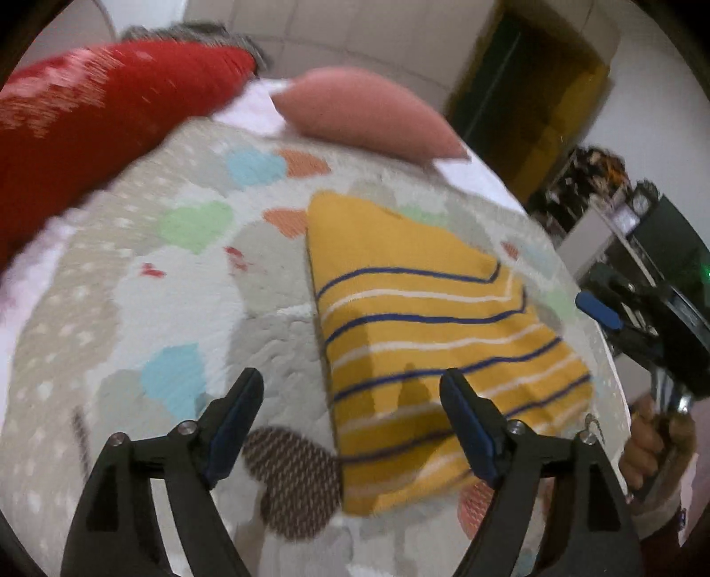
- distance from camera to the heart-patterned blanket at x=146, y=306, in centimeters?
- It's about 17.9 cm away.
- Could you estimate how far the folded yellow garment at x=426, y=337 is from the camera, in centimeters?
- Maybe 18.1 cm.
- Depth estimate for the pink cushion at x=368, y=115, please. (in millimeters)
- Its depth is about 435 mm.
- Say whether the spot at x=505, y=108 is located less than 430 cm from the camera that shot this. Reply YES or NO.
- YES.
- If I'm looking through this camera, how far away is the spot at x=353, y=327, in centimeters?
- That's 17.7 cm.
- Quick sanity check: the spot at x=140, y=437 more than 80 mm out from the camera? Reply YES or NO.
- YES.
